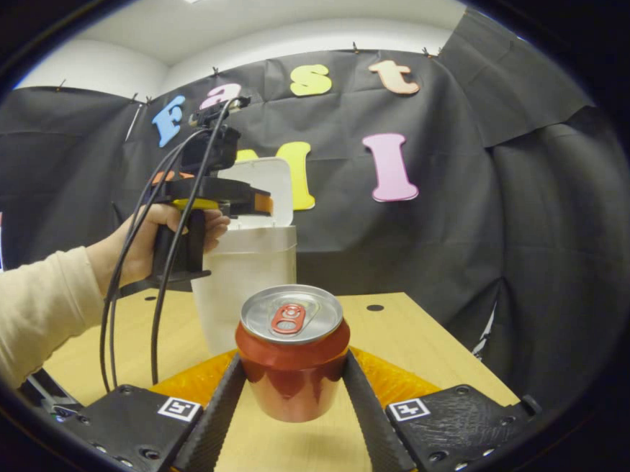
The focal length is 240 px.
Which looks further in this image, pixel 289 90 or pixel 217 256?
pixel 289 90

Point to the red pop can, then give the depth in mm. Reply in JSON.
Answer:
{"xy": [292, 354], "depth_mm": 95}

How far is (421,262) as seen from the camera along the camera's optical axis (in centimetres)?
77.4

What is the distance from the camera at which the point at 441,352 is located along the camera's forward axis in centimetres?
36.6

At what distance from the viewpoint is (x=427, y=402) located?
0.06m

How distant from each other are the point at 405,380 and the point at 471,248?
0.83 meters

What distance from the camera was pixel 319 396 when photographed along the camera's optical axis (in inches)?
4.21

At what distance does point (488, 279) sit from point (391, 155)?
0.66 m

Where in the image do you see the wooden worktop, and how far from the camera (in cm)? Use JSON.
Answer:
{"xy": [403, 342], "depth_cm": 43.8}

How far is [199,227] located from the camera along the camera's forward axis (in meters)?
0.23

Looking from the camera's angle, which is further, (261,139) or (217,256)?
(261,139)

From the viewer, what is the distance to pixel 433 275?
764 mm

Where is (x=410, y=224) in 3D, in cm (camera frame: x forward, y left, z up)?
(77.0, -34.2, 4.9)

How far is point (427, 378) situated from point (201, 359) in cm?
45.3

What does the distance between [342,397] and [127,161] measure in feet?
4.92

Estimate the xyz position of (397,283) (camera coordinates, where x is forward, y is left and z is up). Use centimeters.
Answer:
(79.9, -31.1, -19.6)

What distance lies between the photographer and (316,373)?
0.321ft

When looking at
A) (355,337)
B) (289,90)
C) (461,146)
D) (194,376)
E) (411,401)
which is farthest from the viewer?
(289,90)

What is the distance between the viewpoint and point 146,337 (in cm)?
42.7

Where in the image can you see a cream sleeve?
[29,307]
